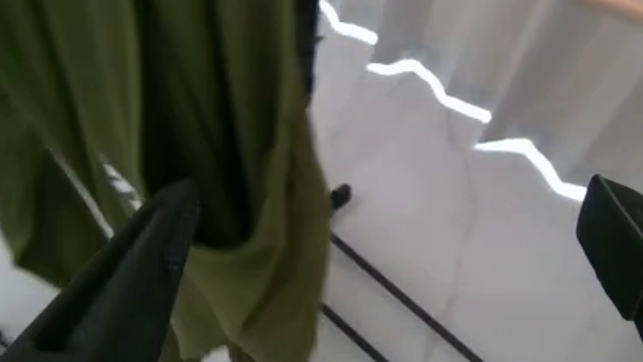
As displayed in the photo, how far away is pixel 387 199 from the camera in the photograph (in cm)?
126.5

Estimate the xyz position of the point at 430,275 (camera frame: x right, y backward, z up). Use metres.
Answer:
(0.252, -1.156, -0.219)

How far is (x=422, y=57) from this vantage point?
146.9 cm

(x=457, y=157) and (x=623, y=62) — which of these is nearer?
(x=623, y=62)

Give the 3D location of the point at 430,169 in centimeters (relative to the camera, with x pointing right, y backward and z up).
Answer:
(28.7, -132.9, 2.8)

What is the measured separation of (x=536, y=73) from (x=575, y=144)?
0.205 meters

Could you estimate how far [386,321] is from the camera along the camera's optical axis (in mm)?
1087

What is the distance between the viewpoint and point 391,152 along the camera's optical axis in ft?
4.423

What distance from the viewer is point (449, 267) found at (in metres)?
1.173

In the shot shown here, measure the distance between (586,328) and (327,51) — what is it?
1020mm

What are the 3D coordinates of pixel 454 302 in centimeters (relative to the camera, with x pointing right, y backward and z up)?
(30.0, -112.4, -27.4)

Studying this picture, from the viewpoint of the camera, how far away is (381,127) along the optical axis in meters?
1.396

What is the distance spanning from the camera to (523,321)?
3.634 feet

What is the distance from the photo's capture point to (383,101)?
4.756ft

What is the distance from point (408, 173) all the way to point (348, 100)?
0.282 m

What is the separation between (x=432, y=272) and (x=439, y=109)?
511 millimetres

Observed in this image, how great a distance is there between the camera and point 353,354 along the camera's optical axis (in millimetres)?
1047

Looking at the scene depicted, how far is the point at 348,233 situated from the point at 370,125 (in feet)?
1.125

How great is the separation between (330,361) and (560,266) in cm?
60.3
